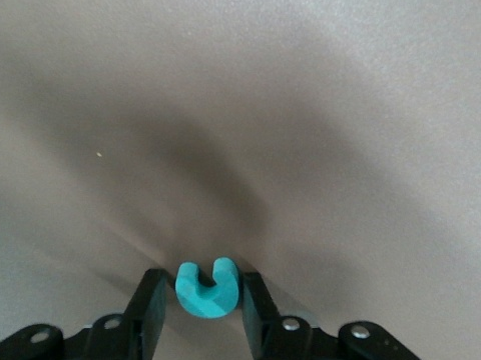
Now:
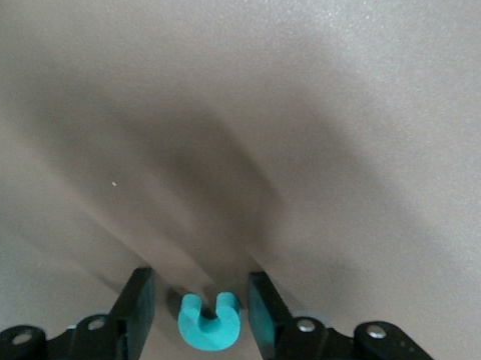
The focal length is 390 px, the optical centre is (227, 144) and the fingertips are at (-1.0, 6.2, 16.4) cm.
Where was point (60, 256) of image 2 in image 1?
[66, 254]
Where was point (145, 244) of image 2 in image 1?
[151, 242]
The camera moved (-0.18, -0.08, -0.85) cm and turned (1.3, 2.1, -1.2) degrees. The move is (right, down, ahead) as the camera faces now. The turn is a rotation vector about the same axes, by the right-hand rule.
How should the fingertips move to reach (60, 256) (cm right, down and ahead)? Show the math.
Match in image 1: (66, 254)
Lens distortion: small
With the camera's turn undone = (66, 254) rotated by (-1.3, -2.1, 1.2) degrees = (45, 262)
Shift in x = 45 - 60 = -15 px
Pixels from centre = 45 - 227 = -182 px
Depth = (focal length * move right - pixels from centre * move ahead) / shift = (390 * (-0.18) - (-182) * (-0.85)) / (-15) = (-70.2 - 154.7) / (-15) = -224.9 / (-15) = 15.0 cm
Right of the camera = (x - centre x) * depth / focal length = (60 - 227) * 15.0 / 390 = -6.4 cm
Down from the camera = (y - centre y) * depth / focal length = (256 - 144) * 15.0 / 390 = 4.3 cm
Offset = (right, down, depth) - fingertips = (-6.4, 4.3, 15.0) - (-1.0, 6.2, 16.4) = (-5.4, -1.9, -1.4) cm
Between the fingers? no
